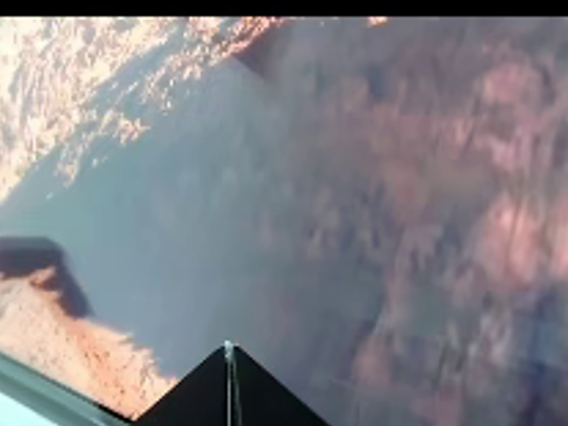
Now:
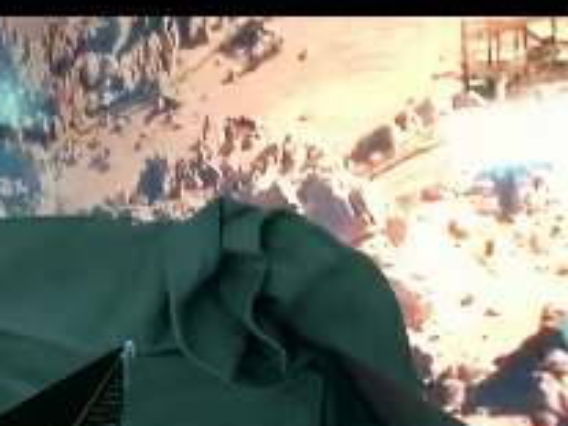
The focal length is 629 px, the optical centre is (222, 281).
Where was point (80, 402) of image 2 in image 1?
on the gripper
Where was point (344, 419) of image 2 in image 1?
on the gripper
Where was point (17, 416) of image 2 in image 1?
on the gripper
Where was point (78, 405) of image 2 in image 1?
on the gripper
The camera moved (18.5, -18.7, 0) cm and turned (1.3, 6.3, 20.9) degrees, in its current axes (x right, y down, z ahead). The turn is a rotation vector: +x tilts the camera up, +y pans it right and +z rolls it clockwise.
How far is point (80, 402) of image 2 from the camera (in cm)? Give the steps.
Match in image 1: it moves with the camera, so can't triangulate
Depth ≈ 15.2 cm
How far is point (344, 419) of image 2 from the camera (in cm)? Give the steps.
Match in image 1: it moves with the camera, so can't triangulate
Depth ≈ 17.8 cm
